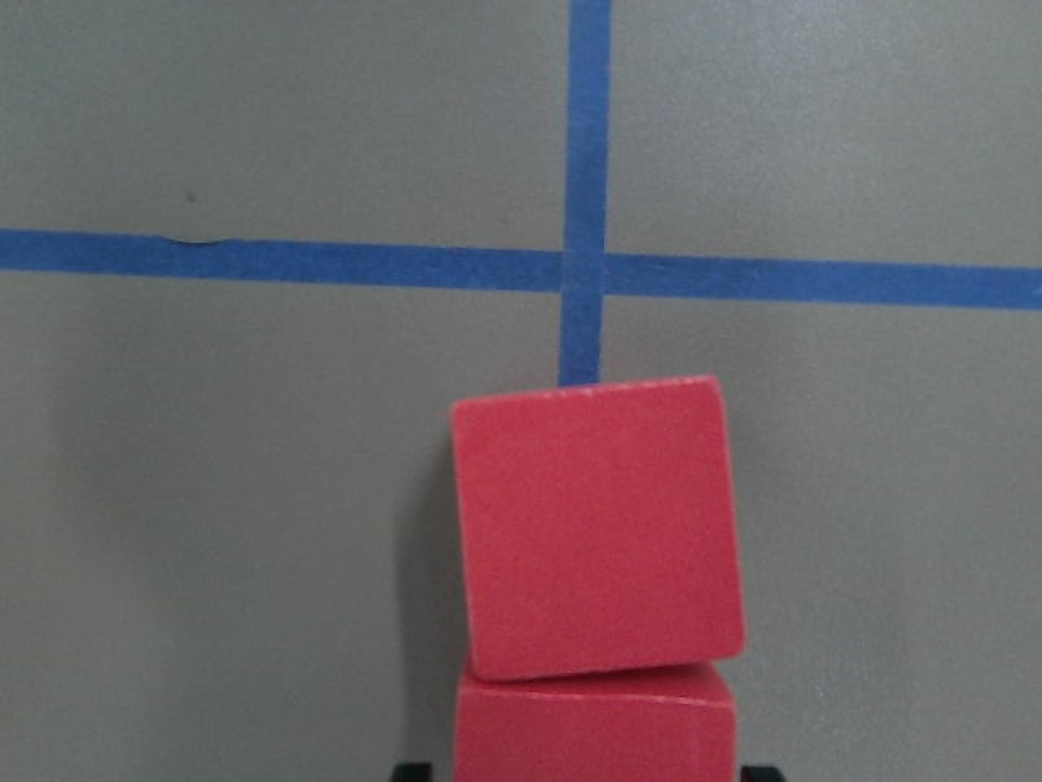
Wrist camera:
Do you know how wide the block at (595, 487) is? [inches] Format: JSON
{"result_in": 1.9}

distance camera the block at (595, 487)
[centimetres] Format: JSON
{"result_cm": 13.5}

